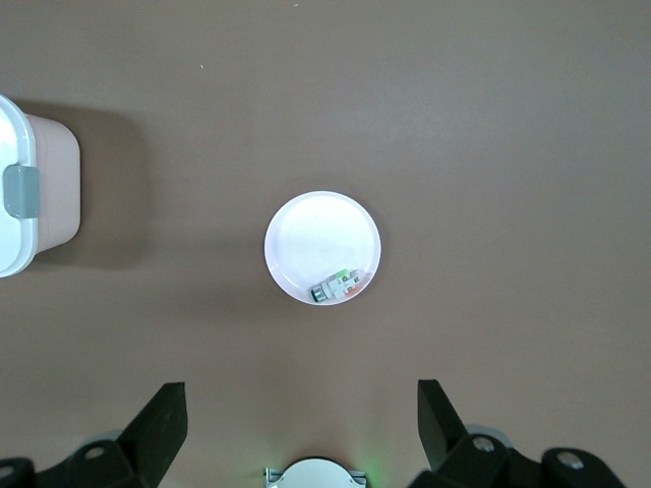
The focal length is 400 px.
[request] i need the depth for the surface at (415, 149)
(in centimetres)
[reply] 60.6
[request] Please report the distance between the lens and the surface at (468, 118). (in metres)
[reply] 0.594
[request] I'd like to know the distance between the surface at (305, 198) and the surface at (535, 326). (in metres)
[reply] 0.435
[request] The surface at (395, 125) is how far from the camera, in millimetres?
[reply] 601
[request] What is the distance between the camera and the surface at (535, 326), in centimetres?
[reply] 65.0
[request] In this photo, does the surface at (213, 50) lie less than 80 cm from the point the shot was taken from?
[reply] yep
